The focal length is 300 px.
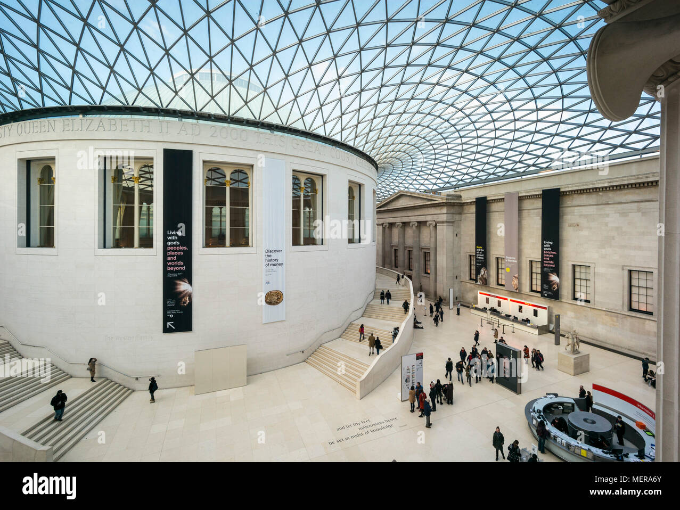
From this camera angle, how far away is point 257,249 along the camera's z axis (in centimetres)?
1797

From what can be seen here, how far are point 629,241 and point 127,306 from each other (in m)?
31.2

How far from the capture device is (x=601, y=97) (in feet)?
13.8

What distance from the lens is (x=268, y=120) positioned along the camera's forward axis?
22346 mm

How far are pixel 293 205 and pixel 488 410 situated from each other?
15.8 meters

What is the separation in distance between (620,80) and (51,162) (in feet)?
78.6

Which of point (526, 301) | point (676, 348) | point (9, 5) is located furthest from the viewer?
point (526, 301)

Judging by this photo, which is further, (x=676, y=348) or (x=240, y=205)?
(x=240, y=205)

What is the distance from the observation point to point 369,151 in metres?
33.9

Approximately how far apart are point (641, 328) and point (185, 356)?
93.0ft

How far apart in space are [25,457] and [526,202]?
34224mm

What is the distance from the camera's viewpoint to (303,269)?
19.7 m

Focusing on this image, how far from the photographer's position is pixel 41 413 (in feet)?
41.3

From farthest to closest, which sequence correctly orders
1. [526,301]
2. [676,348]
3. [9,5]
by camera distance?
[526,301]
[9,5]
[676,348]

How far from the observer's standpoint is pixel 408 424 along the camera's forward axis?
1286cm

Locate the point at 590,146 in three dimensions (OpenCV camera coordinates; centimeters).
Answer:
(2518, -1093, 3012)

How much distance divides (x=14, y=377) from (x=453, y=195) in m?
37.3

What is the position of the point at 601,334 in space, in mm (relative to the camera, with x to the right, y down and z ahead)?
(19093, 5804, 21854)

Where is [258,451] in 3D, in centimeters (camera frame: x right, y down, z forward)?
(-304, 734, 1126)

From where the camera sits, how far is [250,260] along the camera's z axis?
58.4 feet

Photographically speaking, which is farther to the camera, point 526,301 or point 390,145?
point 390,145

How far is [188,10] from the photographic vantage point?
15.8 meters

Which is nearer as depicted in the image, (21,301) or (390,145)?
(21,301)
